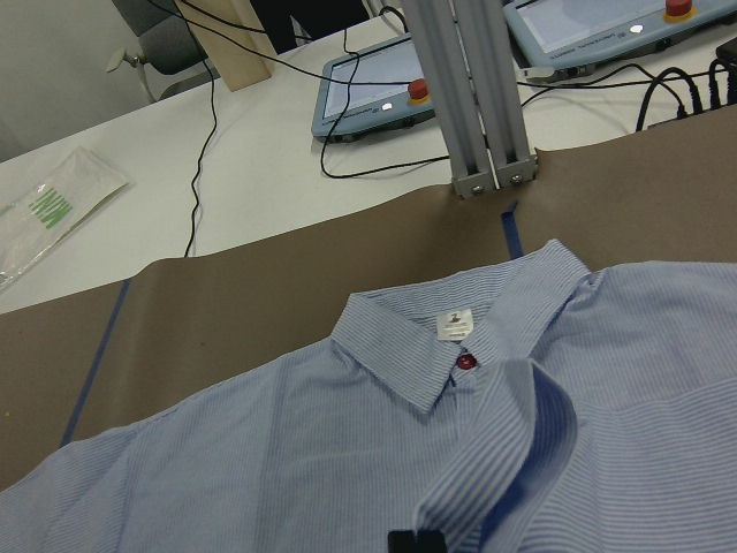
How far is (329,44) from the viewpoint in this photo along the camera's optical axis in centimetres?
103.2

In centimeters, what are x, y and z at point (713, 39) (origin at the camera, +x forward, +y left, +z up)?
(63.6, -41.3, 28.3)

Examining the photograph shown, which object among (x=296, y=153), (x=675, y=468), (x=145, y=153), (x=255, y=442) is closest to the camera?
(x=675, y=468)

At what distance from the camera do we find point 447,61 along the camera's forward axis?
14.58 inches

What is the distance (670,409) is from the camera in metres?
0.29

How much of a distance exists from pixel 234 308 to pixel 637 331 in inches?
12.81

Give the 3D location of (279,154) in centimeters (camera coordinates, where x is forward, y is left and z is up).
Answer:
(84.0, 14.3, 18.9)

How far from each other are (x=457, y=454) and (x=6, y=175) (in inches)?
54.23

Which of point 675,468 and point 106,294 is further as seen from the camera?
point 106,294

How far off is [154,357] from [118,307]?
0.346 feet

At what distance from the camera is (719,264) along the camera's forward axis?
33.7 cm

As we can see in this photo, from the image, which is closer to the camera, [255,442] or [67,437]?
[255,442]

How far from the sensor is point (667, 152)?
1.361 ft

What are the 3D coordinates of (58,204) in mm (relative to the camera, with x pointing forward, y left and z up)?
(1010, 592, 134)

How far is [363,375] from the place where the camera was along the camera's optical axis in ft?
1.25

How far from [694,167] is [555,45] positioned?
376 mm

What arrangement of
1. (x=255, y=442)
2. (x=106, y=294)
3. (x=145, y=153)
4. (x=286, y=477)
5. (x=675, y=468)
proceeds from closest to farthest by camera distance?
(x=675, y=468)
(x=286, y=477)
(x=255, y=442)
(x=106, y=294)
(x=145, y=153)

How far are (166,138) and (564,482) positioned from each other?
100.0cm

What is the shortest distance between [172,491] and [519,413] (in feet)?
0.96

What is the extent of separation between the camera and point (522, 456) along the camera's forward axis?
173mm

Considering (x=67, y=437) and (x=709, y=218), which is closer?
(x=709, y=218)

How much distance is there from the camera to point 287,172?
0.80 m

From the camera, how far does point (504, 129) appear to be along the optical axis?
0.41m
